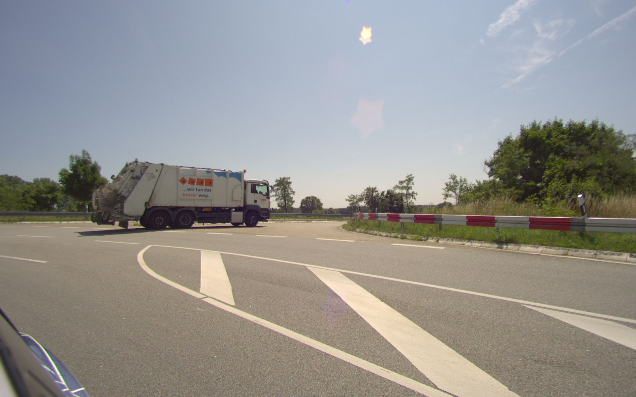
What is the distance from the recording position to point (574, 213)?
31.4 ft

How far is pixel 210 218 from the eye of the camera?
63.0 feet

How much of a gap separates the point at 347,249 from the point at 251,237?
17.4 feet

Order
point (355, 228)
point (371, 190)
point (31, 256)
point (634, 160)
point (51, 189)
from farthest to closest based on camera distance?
1. point (371, 190)
2. point (51, 189)
3. point (634, 160)
4. point (355, 228)
5. point (31, 256)

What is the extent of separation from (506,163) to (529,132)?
15.0ft

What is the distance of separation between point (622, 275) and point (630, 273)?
19 centimetres

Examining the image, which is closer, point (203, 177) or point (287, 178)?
point (203, 177)

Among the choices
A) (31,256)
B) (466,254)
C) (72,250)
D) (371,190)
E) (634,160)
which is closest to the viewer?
(466,254)

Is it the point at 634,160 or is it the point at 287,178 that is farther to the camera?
the point at 287,178

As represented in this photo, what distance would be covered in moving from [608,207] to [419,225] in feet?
18.0

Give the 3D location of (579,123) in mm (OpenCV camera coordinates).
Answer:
(20269, -5490, 25098)

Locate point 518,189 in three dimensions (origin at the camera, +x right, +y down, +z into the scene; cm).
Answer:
(1548, -59, 2486)

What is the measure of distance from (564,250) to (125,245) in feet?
42.1

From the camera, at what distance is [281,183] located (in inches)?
2021

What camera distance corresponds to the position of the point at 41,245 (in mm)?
11866

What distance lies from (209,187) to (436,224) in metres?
12.9

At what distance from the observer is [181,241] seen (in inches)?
483

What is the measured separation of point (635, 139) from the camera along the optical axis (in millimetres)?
18333

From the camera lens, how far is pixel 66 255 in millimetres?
9487

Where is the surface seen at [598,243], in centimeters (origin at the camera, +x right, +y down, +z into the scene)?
(630, 98, 729)

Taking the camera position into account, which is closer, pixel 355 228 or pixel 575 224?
pixel 575 224

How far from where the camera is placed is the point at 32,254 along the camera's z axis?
9.81 metres

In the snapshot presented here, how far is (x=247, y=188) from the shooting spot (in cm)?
2066
